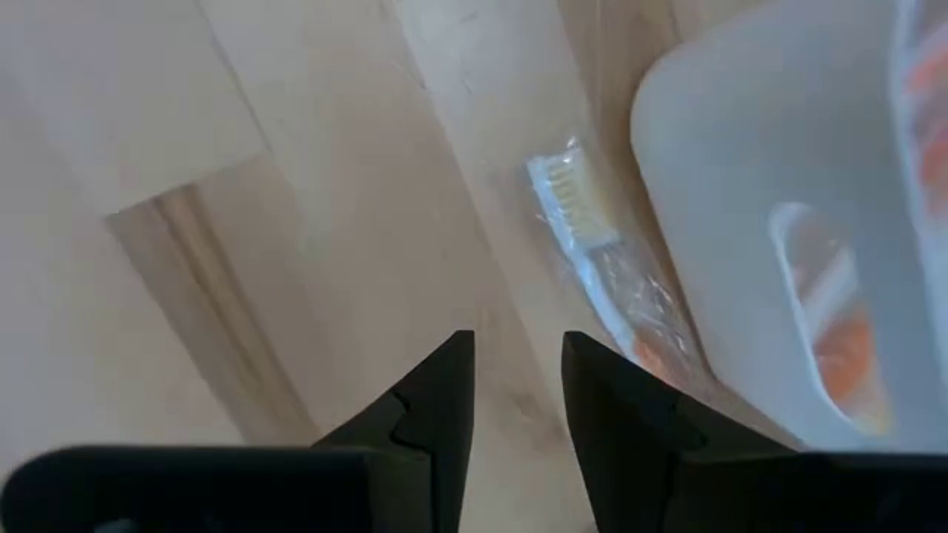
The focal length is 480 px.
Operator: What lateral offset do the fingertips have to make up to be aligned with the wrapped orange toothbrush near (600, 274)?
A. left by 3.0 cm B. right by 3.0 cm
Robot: B.
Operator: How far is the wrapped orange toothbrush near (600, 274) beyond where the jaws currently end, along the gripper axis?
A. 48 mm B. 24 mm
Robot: A.
